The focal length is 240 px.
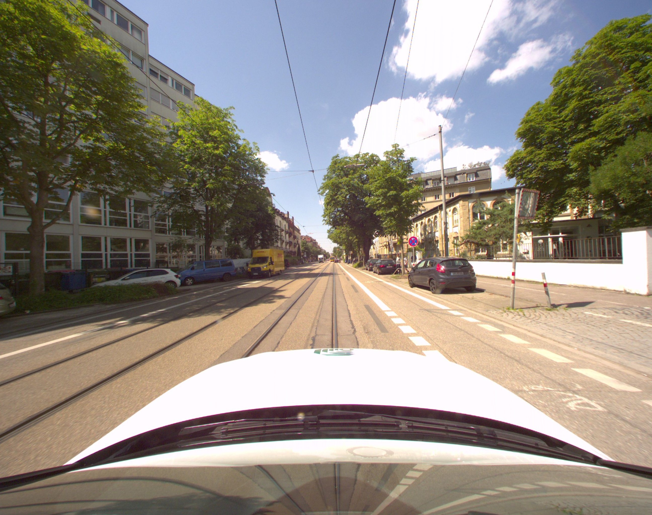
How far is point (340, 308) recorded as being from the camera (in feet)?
24.2

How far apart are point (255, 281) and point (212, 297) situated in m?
8.64

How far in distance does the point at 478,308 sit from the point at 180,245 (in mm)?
29629

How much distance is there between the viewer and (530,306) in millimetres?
6705

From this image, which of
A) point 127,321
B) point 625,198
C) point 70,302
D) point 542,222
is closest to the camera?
point 127,321

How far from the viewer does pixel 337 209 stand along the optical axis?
39230 millimetres

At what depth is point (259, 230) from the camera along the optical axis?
3388 cm

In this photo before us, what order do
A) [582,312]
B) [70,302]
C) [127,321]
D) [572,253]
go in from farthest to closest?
[572,253], [70,302], [127,321], [582,312]

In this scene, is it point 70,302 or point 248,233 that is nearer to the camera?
point 70,302

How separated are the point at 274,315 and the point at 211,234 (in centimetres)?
1867

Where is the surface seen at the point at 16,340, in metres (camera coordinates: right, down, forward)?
(-6.99, 1.86, 5.42)

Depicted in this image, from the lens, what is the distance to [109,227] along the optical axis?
69.7ft

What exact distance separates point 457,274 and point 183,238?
32.1 metres

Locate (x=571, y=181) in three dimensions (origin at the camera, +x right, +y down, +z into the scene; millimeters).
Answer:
(16586, -5093, 16829)

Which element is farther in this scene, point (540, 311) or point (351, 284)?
point (351, 284)

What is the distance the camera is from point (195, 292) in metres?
13.6

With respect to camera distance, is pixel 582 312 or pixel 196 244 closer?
pixel 582 312

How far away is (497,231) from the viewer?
2012cm

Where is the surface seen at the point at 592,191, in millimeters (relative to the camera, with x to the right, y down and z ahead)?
(14630, -3553, 13648)

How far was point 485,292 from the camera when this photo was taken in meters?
9.35

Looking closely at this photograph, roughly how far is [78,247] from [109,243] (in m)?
2.04

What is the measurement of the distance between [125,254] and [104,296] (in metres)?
14.8

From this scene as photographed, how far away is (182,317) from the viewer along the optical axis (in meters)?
6.98
